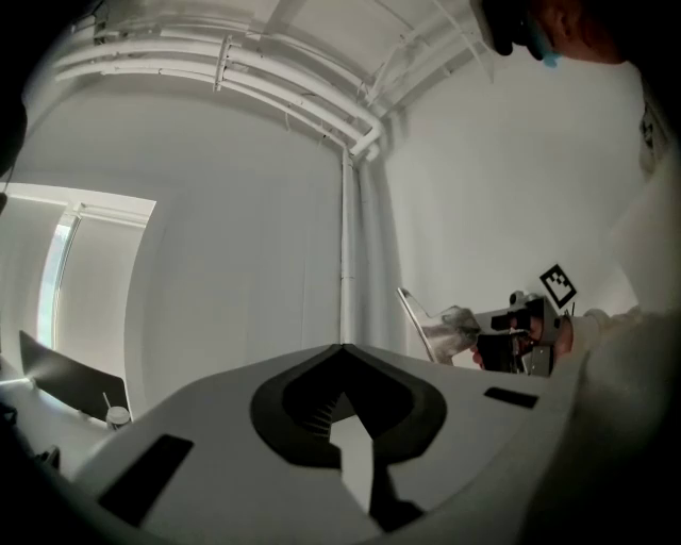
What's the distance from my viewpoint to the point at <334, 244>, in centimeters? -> Roughly 104.7 cm from the viewpoint.
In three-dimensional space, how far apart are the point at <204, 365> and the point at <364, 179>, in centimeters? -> About 170.9 cm apart.
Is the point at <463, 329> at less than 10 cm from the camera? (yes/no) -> no
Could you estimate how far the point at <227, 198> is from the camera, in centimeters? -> The point at <227, 198> sits about 68.7 cm away.
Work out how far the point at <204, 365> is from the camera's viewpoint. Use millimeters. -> Somewhere near 488 mm.
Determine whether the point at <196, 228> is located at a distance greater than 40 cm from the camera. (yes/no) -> yes
